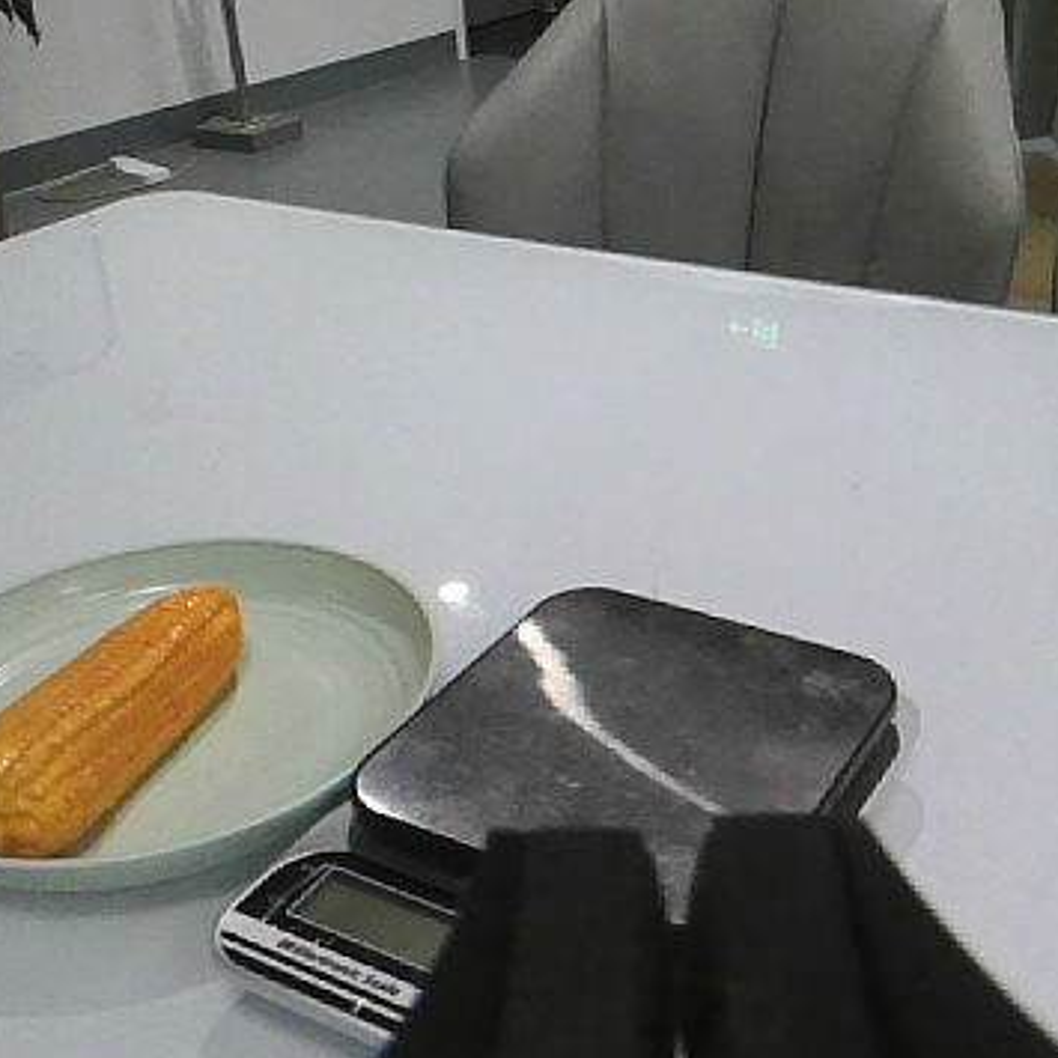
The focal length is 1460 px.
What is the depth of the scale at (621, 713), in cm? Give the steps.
True size ≈ 20.7 cm
Edge pixels: (253, 990), (801, 641)
Size in pixels = sqrt((801 - 253)^2 + (990 - 641)^2) = 650 px
Distance = focal length * true size / size in pixels = 1460 * 20.7 / 650 = 46.5 cm
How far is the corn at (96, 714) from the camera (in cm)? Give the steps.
True size ≈ 4.4 cm
Edge pixels: (59, 672), (147, 773)
Size in pixels = sqrt((147 - 59)^2 + (773 - 672)^2) = 134 px
Distance = focal length * true size / size in pixels = 1460 * 4.4 / 134 = 47.9 cm
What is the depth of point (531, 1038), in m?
0.08
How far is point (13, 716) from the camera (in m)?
0.47
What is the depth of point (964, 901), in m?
0.44
